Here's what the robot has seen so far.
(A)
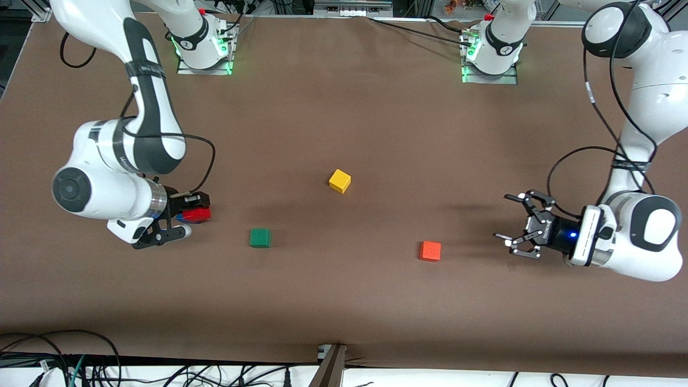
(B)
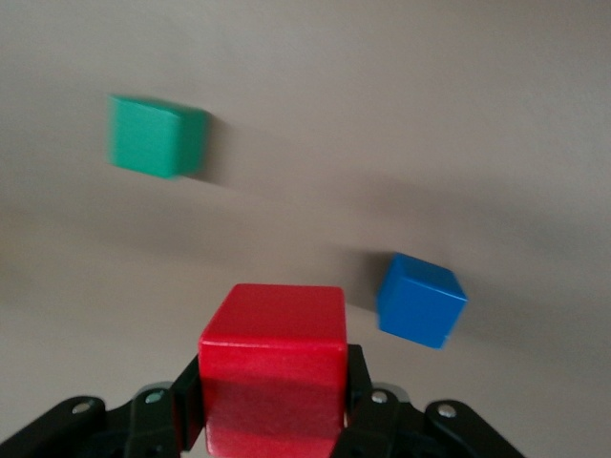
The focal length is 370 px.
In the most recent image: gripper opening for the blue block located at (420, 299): 7 centimetres
